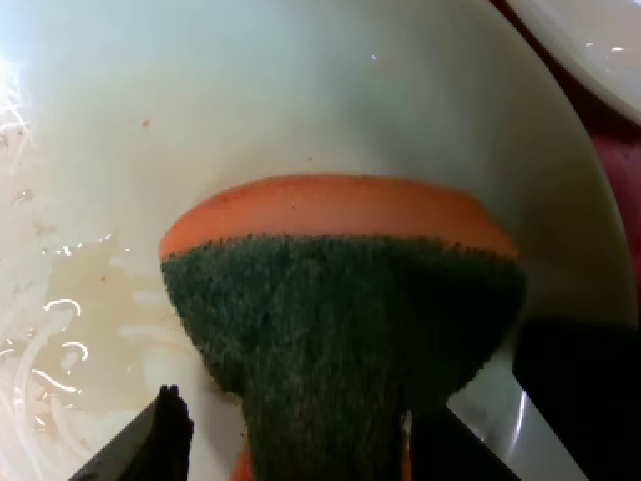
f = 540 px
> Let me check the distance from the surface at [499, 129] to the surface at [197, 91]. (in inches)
About 2.1 inches.
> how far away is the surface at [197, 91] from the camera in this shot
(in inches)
3.7 inches or so.
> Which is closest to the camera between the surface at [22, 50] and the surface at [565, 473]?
The surface at [22, 50] is closer to the camera.
